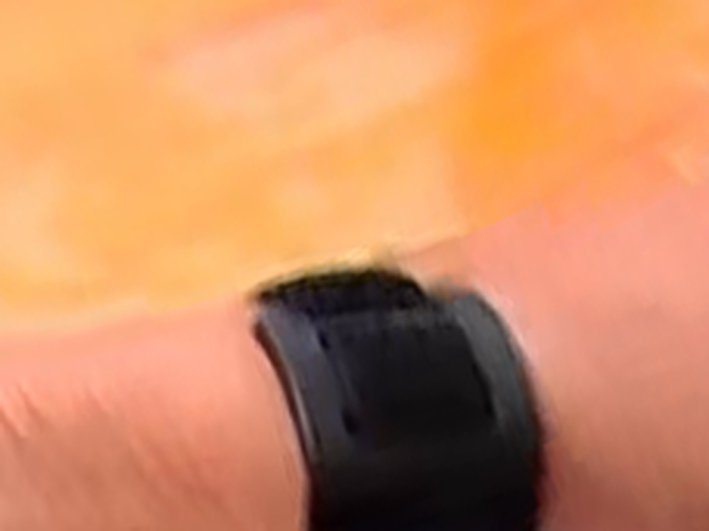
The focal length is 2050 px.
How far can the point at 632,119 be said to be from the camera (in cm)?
60.4

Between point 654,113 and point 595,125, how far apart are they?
0.066 feet

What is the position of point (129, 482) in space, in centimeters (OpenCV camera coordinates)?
(-3.0, 3.0, 28.0)

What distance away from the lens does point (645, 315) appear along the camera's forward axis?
0.309 m

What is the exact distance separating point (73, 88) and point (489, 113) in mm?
121

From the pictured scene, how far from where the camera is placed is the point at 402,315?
0.976 feet

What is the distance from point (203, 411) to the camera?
0.951 ft

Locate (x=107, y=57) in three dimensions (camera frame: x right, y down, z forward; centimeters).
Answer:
(-7.2, -6.1, 61.0)

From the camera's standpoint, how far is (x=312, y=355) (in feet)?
0.949

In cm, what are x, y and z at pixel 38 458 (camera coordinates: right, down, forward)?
(-4.2, 2.6, 27.7)

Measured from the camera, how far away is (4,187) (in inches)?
22.45

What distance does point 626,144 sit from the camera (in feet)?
1.973

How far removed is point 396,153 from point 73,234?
9.3 centimetres

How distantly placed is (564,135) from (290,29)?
0.091 metres

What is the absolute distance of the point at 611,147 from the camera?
600 mm

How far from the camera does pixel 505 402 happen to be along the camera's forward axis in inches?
11.72

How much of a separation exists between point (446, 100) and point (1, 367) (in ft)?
1.062
